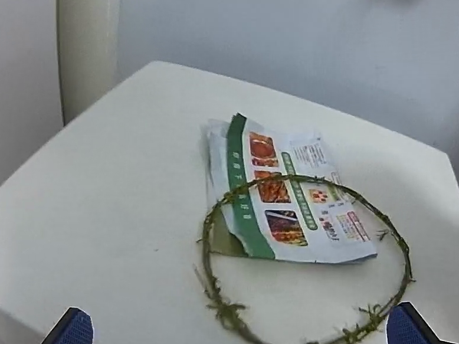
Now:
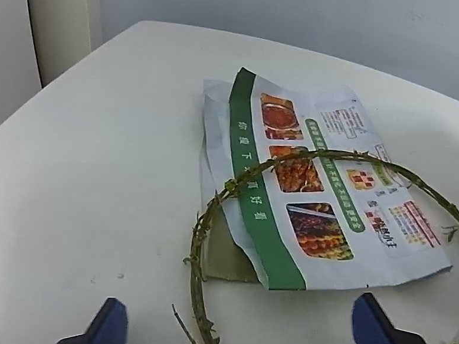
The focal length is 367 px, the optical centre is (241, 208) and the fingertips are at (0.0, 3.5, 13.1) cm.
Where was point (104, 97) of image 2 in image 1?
[132, 126]
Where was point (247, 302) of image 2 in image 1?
[237, 267]
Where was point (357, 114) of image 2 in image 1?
[320, 149]
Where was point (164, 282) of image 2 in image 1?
[184, 253]
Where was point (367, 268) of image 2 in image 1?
[317, 252]
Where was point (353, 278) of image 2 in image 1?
[307, 256]
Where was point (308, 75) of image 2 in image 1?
[287, 118]
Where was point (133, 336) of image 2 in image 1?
[163, 286]
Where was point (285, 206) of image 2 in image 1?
[264, 211]
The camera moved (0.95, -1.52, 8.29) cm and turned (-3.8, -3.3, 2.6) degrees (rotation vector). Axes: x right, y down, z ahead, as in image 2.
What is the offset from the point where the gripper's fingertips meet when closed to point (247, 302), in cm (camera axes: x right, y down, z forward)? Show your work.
In image 1: (237, 267)
Lens distortion: small
Corrected for the turn = (237, 267) rotated by (3.8, 3.3, -2.6) degrees = (260, 242)
Disparity in y = 242 - 302 = -60 px
Pixels from centre = 242 - 208 = 34 px
Depth = (focal length · move down - pixels from centre · move ahead) / disparity = (367 · (-1.52) - 34 · 8.29) / (-60) = (-557.84 - 281.86) / (-60) = -839.7 / (-60) = 14.0 cm
Right of the camera = (x - centre x) · depth / focal length = (247 - 241) · 14.0 / 367 = 0.2 cm
Down from the camera = (y - centre y) · depth / focal length = (302 - 208) · 14.0 / 367 = 3.6 cm
Offset = (right, down, depth) - fingertips = (0.2, 3.6, 14.0) - (0.0, 3.5, 13.1) = (0.2, 0.1, 0.9) cm
Would the fingertips close on that exact spot? maybe
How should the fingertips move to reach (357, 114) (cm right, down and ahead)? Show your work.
In image 1: (320, 149)
Lens distortion: too large to triangulate
Depth by eye ≈ 22.4 cm
Right of the camera ≈ 7.5 cm
Down from the camera ≈ -6.1 cm
Offset = (right, down, depth) - fingertips = (7.5, -6.1, 22.4) - (0.0, 3.5, 13.1) = (7.5, -9.6, 9.3) cm
Would the fingertips close on that exact spot? no
